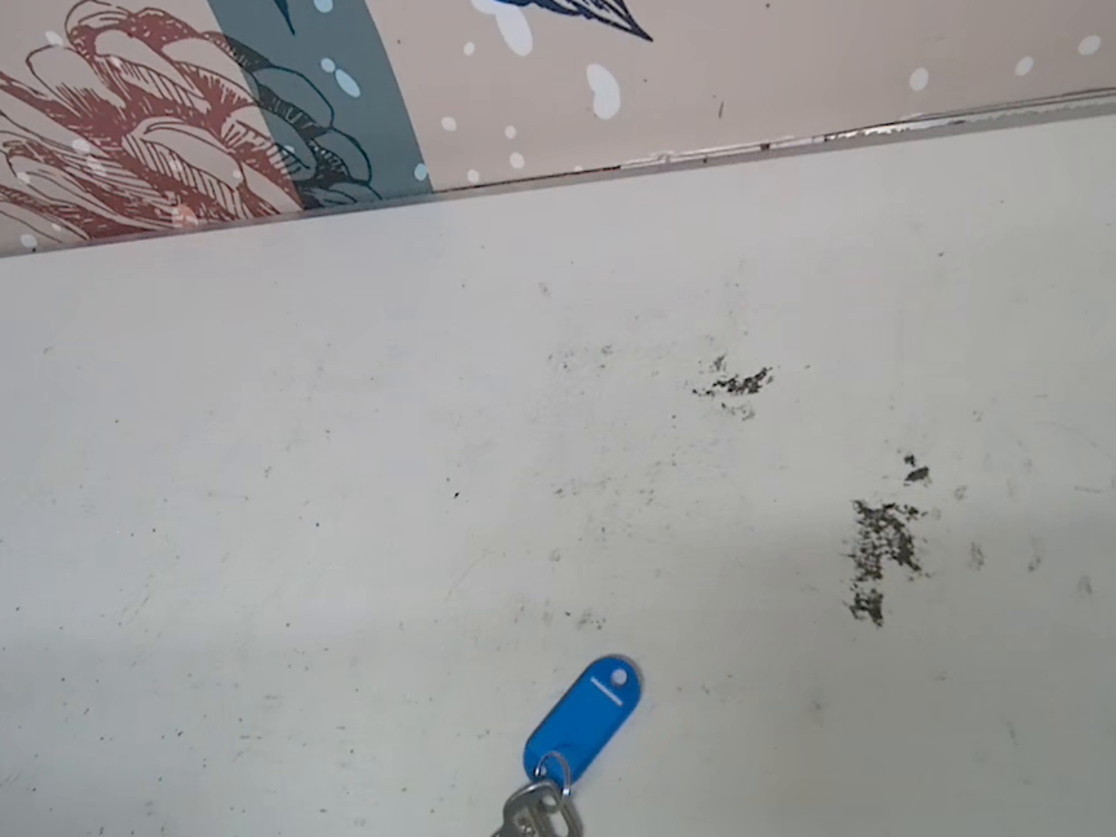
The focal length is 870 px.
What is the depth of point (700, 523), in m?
0.332
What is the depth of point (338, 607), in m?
0.346
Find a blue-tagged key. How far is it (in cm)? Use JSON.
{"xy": [537, 833], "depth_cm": 27.8}
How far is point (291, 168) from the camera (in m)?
0.530
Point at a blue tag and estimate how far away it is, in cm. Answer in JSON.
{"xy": [607, 692], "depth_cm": 29.9}
